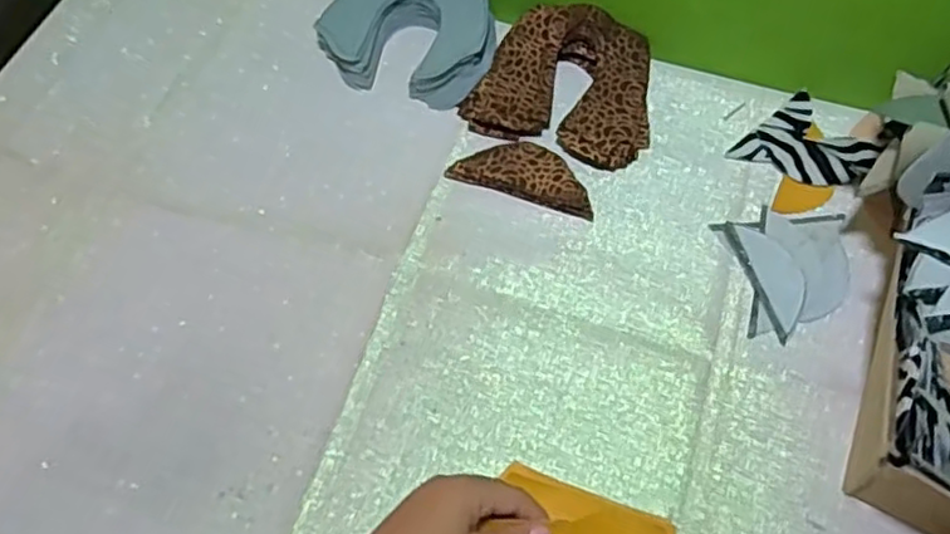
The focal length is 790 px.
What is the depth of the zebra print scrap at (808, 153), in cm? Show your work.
Opposite edges: (763, 120), (857, 184)
Physical size ≈ 10.1 cm
Apparent size = √((857 − 763)² + (184 − 120)²) = 114 px
Depth = focal length × physical size / apparent size = 790 × 10.1 / 114 = 70.0 cm
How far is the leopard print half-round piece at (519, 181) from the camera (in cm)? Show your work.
Opposite edges: (445, 170), (593, 215)
Physical size ≈ 13.6 cm
Apparent size = √((593 − 445)² + (215 − 170)²) = 155 px
Depth = focal length × physical size / apparent size = 790 × 13.6 / 155 = 69.3 cm
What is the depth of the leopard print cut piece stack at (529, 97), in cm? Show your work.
Opposite edges: (457, 106), (648, 106)
Physical size ≈ 17.4 cm
Apparent size = 648 − 457 = 191 px
Depth = focal length × physical size / apparent size = 790 × 17.4 / 191 = 72.0 cm
